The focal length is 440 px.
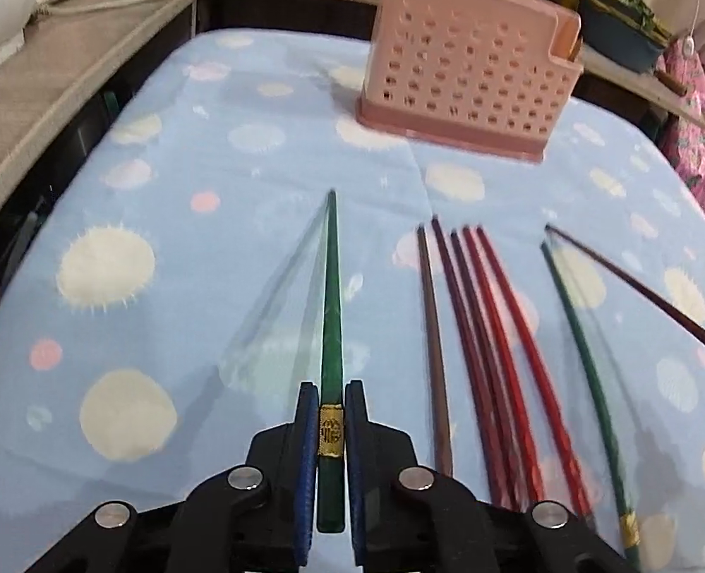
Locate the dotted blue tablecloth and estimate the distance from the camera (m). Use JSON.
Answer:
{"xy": [161, 261], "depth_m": 0.233}

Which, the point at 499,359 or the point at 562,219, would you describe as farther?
the point at 562,219

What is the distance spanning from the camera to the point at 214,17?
0.68 metres

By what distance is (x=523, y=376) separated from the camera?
0.23 m

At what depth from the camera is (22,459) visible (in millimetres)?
147

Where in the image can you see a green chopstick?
[330, 303]

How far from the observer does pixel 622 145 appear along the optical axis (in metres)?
0.48

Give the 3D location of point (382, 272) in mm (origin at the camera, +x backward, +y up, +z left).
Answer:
(-260, 9, -18)

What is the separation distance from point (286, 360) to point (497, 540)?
16.0cm

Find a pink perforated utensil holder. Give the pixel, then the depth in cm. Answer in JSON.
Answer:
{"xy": [464, 70], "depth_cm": 31.5}

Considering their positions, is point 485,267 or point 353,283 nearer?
point 353,283

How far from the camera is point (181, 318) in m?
0.21

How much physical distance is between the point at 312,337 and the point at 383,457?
0.14 m

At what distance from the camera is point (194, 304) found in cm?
22.1

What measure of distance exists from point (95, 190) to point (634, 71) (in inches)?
41.34

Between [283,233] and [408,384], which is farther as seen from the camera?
[283,233]

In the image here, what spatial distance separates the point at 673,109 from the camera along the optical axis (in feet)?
2.27

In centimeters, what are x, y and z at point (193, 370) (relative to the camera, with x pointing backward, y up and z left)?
(-19.8, -4.1, 7.7)

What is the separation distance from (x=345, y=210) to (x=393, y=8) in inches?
6.48

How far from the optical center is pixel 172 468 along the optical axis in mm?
167
